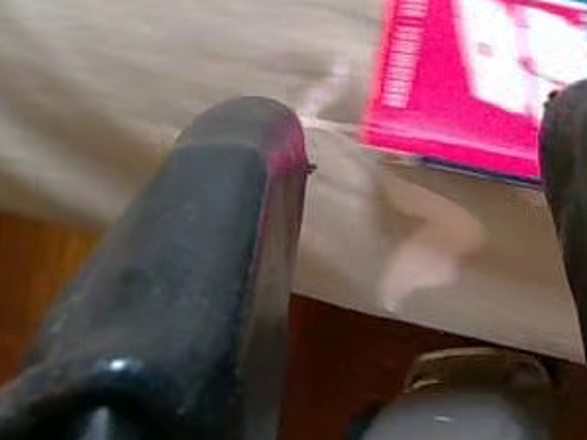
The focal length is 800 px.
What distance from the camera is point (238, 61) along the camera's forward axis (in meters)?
0.251

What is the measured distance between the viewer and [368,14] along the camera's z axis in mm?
238

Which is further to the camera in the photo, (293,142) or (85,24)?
(85,24)

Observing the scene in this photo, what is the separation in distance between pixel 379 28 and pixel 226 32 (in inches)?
1.92

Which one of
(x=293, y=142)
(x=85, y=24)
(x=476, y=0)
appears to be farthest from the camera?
(x=85, y=24)

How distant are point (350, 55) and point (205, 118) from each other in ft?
0.531

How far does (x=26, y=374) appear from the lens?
6.7 centimetres

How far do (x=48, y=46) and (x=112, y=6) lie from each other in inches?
1.06

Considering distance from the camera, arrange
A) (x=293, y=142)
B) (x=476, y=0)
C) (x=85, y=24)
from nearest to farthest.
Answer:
(x=293, y=142), (x=476, y=0), (x=85, y=24)

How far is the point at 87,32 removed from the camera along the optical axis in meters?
0.264

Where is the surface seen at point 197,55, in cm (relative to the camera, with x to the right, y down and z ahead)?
(-3.0, -5.2, 25.5)

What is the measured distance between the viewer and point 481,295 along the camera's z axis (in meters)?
0.254

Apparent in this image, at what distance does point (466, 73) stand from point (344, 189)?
5.4 centimetres

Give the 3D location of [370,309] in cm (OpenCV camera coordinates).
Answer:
(2.6, 3.1, 26.7)

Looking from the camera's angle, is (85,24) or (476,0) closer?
(476,0)

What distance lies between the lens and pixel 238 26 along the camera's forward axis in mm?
250

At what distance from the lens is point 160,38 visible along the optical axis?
258mm

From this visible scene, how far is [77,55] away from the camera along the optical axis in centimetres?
26.8

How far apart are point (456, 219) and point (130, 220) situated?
187 mm

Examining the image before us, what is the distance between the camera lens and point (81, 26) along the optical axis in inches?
10.41

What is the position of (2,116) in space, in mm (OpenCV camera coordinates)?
(-99, -36, 287)

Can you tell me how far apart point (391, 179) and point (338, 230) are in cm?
2.6
